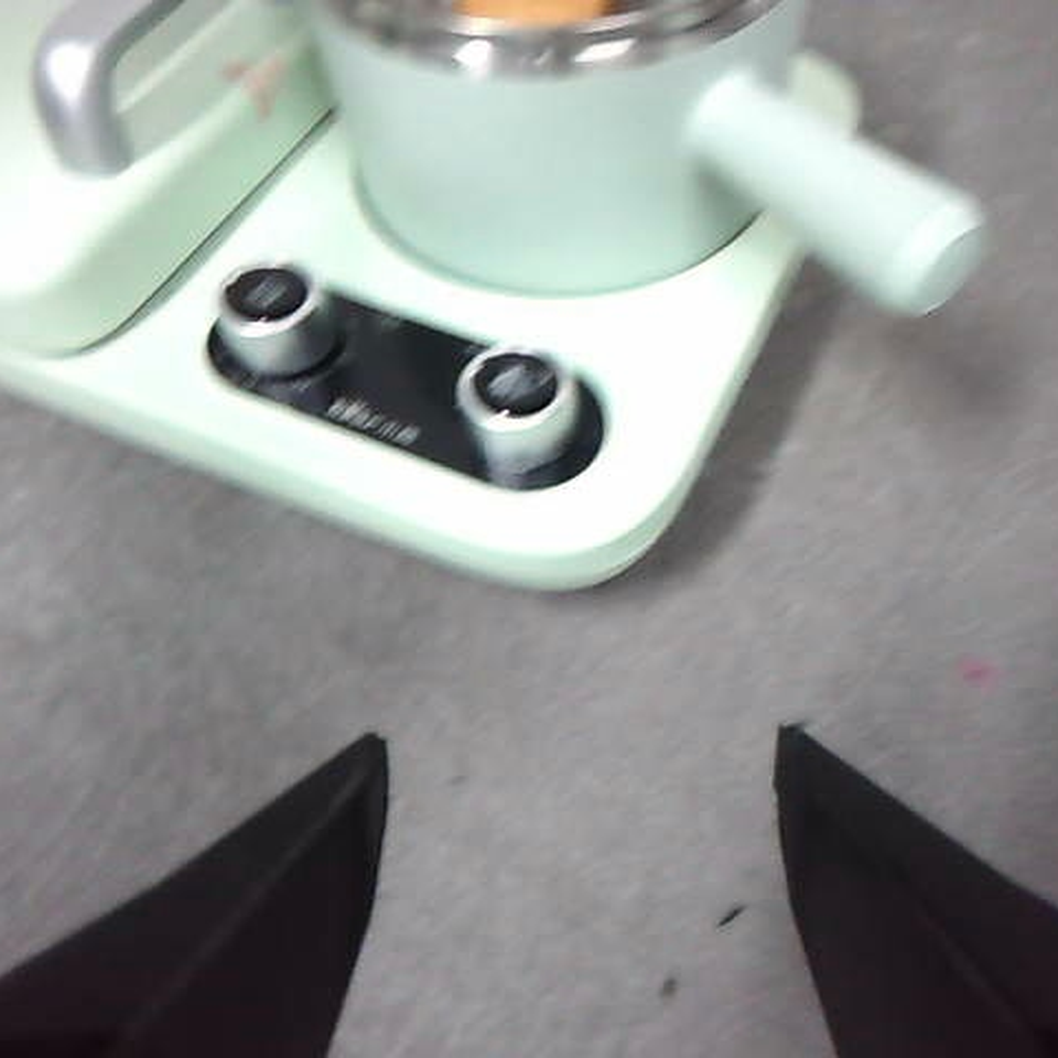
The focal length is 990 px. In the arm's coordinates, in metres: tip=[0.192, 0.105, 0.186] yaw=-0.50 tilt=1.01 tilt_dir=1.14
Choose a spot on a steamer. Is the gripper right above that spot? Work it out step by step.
Steamer: pixel (538, 179)
Going straight down, the gripper lands at: (640, 1024)
Error right in the image ~ -0.017 m
Error up in the image ~ 0.200 m
Image right, in the arm's axes = (cos(yaw), sin(yaw)) = (cos(-0.50), sin(-0.50)) = (0.878, -0.479)
Image up, in the arm's axes = (-sin(yaw), cos(yaw)) = (0.479, 0.878)
Move = error right * image right + error up * image up = -0.017 * (0.878, -0.479) + 0.200 * (0.479, 0.878) = (0.081, 0.184) m
Target = tip + move = (0.192, 0.105) + (0.081, 0.184) = (0.273, 0.289) m
Length of the move = sqrt(0.081**2 + 0.184**2) = 0.201 m
Lined up (within 0.02 m)? 0.201 >= 0.02, so no
